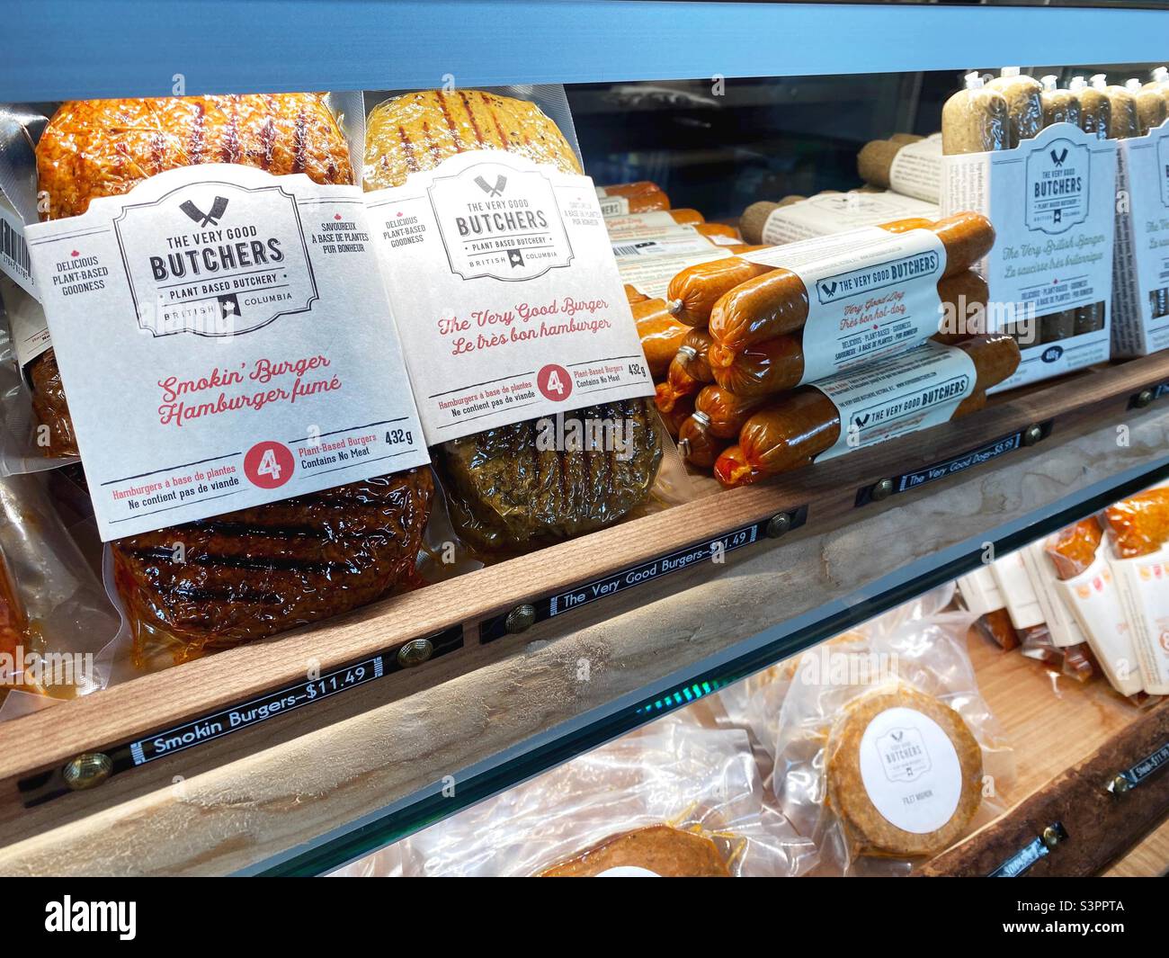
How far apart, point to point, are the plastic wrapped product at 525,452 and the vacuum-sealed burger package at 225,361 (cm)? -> 12.1 cm or so.
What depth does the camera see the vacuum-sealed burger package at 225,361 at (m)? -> It's 0.373 m away.
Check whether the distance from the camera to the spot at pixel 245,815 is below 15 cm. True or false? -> false
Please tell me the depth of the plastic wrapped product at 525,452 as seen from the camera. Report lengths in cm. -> Its depth is about 43.7 cm.
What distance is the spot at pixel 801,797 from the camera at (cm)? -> Depth: 62.8 cm.
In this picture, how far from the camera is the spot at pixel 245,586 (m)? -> Estimated at 0.382 m.
